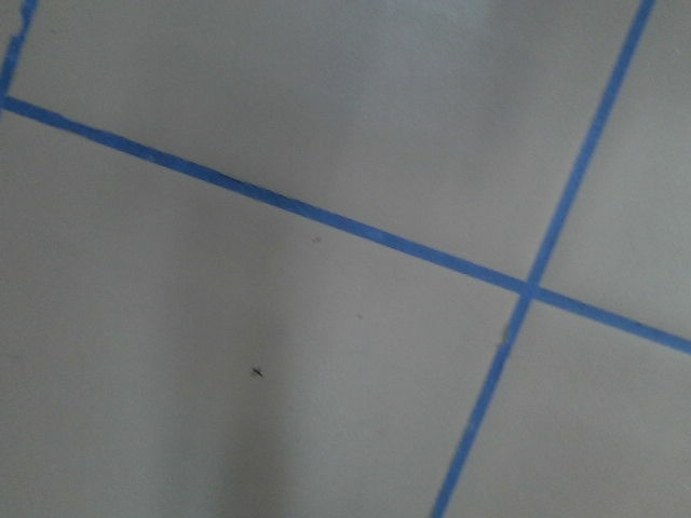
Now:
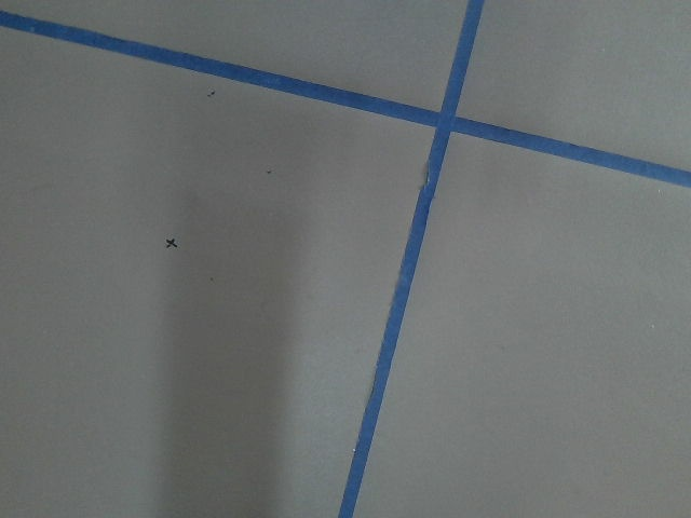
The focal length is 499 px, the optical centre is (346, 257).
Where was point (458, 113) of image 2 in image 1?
[541, 284]
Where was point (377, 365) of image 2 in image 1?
[436, 502]
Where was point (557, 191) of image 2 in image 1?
[619, 362]
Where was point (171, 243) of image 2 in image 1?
[258, 373]
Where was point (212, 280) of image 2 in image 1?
[292, 409]
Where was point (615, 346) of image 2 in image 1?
[652, 504]
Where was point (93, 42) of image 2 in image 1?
[210, 178]
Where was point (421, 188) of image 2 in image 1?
[498, 346]
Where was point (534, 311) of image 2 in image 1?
[586, 466]
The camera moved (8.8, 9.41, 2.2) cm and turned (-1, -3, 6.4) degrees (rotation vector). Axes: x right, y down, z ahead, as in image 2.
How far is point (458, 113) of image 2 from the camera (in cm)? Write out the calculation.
Match in image 1: (541, 284)
Lens distortion: small
Without the rotation = (541, 284) rotated by (1, 3, -6.4) degrees = (573, 252)
Shift in y = 252 - 113 = 139 px
Pixels from centre = 252 - 257 = -5 px
Depth = (focal length * move down - pixels from centre * move ahead) / shift = (499 * 9.41 - (-5) * 2.2) / 139 = (4695.59 - (-11)) / 139 = 4706.59 / 139 = 33.9 cm
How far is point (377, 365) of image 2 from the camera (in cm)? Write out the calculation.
Match in image 1: (436, 502)
Lens distortion: small
Without the rotation = (436, 502) rotated by (1, 3, -6.4) degrees = (489, 481)
Shift in y = 481 - 365 = 116 px
Pixels from centre = 481 - 257 = 224 px
Depth = (focal length * move down - pixels from centre * move ahead) / shift = (499 * 9.41 - 224 * 2.2) / 116 = (4695.59 - 492.8) / 116 = 4202.79 / 116 = 36.2 cm
